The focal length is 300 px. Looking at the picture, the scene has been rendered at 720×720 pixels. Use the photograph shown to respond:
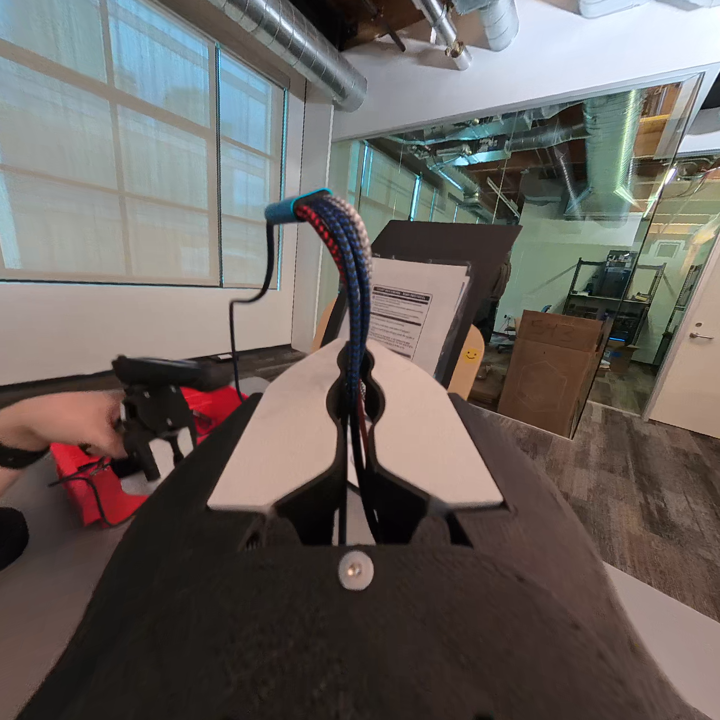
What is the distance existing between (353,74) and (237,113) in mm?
1141

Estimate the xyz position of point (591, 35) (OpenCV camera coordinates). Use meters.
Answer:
(1.483, -2.075, 1.931)

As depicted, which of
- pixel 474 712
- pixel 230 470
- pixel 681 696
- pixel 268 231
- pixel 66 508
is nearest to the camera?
pixel 474 712

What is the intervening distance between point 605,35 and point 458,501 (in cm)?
314.9

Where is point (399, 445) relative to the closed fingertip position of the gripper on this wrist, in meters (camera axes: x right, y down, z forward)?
(0.011, 0.029, -0.067)

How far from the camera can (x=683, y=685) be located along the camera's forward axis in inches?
13.39

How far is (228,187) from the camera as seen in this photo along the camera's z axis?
2991mm

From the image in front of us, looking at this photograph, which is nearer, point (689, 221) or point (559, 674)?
point (559, 674)

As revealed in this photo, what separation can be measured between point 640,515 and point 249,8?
3.977 meters

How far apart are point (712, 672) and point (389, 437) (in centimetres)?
60.5

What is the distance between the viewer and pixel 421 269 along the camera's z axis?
0.527m

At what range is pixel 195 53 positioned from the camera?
251.0 cm

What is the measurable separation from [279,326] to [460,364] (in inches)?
140.43

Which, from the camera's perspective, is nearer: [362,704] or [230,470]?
[362,704]

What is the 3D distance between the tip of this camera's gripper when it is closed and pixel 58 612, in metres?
0.475

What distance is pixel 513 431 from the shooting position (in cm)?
245.8

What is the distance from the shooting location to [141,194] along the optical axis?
248.5 cm

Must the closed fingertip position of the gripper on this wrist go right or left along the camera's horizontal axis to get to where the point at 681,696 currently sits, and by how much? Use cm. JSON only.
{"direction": "right", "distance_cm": 35.3}

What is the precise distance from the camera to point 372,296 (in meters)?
0.576

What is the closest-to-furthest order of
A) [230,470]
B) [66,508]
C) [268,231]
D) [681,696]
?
[230,470], [268,231], [681,696], [66,508]

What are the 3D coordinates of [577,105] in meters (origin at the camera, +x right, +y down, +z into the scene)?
(2.267, -2.658, 3.151)

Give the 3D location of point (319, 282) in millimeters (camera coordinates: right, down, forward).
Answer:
(-478, -922, 3578)

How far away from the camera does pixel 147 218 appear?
2561 mm

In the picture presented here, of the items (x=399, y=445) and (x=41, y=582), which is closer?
(x=399, y=445)

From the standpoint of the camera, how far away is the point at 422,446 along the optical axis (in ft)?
0.253

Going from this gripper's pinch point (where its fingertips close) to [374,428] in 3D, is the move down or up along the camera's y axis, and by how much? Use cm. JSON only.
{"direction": "down", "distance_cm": 2.6}

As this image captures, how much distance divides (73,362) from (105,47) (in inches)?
89.28
